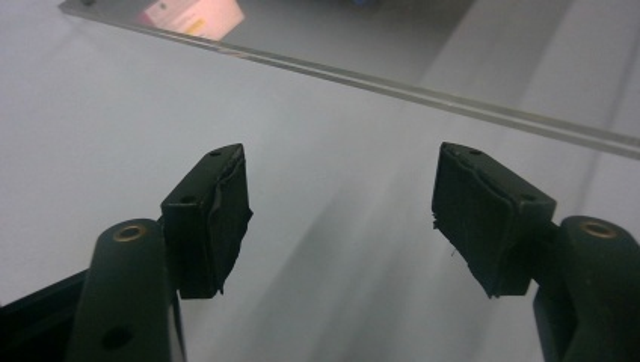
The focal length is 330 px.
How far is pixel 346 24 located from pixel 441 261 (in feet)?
0.457

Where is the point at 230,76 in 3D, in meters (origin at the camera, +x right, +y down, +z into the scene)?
(-0.047, -0.055, 0.171)

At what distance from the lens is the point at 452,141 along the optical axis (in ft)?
0.471

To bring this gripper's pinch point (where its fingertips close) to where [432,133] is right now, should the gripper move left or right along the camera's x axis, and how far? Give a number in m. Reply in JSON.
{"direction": "right", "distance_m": 0.045}

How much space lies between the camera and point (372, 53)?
17.3cm

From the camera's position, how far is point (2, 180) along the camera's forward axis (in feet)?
0.488

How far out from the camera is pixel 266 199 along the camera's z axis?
0.135 m

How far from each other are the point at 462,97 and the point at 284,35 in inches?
4.02

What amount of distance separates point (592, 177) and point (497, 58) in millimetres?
73

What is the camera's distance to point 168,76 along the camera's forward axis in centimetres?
17.5

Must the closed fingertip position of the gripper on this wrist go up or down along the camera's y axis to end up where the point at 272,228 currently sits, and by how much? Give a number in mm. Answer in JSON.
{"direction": "down", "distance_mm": 23}

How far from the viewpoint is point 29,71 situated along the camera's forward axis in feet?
0.607

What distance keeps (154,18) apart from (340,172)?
16.0cm

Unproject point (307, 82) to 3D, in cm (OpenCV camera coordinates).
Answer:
(-0.7, -5.0, 16.6)

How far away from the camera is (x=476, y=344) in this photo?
10.5cm

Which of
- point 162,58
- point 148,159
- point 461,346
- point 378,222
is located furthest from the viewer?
point 162,58

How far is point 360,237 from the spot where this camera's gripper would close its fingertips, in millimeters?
33

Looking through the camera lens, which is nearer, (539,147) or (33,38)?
(539,147)

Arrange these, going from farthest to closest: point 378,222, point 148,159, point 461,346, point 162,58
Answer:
point 162,58
point 148,159
point 378,222
point 461,346

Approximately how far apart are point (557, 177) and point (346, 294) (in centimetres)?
9.8

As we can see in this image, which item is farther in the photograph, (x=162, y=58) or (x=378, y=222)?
(x=162, y=58)

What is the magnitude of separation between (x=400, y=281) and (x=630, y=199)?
9.6 cm

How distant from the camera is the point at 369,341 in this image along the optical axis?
0.353 feet

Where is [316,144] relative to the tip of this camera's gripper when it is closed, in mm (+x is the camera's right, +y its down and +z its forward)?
(-6, -12, 39)

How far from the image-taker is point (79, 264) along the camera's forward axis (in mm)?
125

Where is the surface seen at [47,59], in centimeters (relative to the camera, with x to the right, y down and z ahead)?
(-15.9, -7.1, 18.9)

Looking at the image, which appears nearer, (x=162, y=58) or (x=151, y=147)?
(x=151, y=147)
